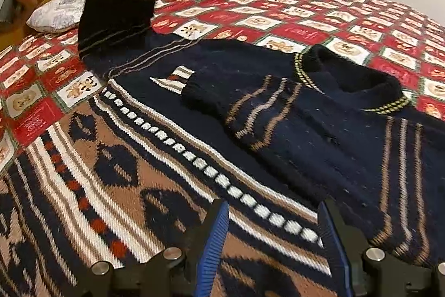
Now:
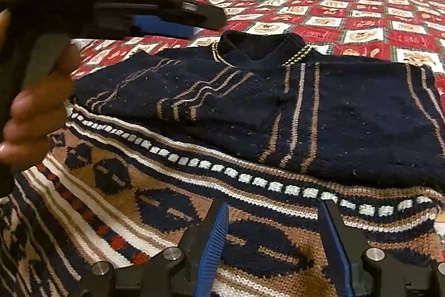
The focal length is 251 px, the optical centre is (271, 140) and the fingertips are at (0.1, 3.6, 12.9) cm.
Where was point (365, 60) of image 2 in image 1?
out of view
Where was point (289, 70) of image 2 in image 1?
[390, 123]
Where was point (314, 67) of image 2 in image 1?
[415, 128]
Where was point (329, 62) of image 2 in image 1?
[431, 127]
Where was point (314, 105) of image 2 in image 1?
[418, 180]
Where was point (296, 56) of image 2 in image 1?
[392, 104]
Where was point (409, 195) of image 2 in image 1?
out of view
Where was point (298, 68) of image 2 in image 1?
[399, 124]
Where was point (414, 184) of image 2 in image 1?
out of view
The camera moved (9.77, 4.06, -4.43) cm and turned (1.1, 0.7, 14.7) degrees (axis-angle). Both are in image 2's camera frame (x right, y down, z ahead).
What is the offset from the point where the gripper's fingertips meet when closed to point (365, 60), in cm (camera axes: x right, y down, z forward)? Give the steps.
Match in image 1: out of view, so can't triangulate
Depth ≈ 29.6 cm
Right of the camera ≈ 12.2 cm
Down from the camera ≈ -10.3 cm
From the fingertips = (right, down, depth) - fingertips = (12.2, -10.3, 29.6) - (0.1, 3.6, 12.9) = (12.1, -13.9, 16.7) cm
Would closing now pinch that exact spot? no
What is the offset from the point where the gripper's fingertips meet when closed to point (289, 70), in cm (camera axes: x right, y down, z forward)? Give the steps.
Match in image 1: (390, 123)
Lens distortion: too large to triangulate
Depth ≈ 30.1 cm
Right of the camera ≈ 2.2 cm
Down from the camera ≈ -8.7 cm
From the fingertips = (right, down, depth) - fingertips = (2.2, -8.7, 30.1) - (0.1, 3.6, 12.9) = (2.1, -12.3, 17.2) cm
Would closing now pinch that exact spot? no
